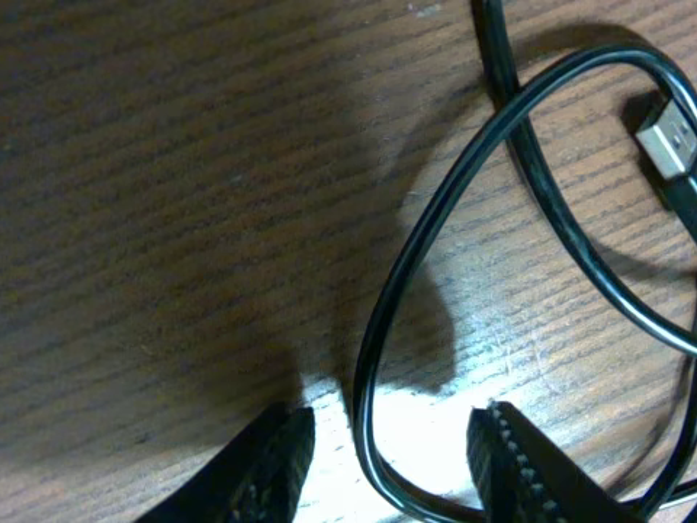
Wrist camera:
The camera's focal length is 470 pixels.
Euclidean the point at (x=28, y=468)–the point at (x=691, y=160) (cm) ... 14
viewer distance to the point at (x=45, y=180) (cm) ... 8
Euclidean distance the point at (x=45, y=180) to the point at (x=196, y=297) (cm) ... 3
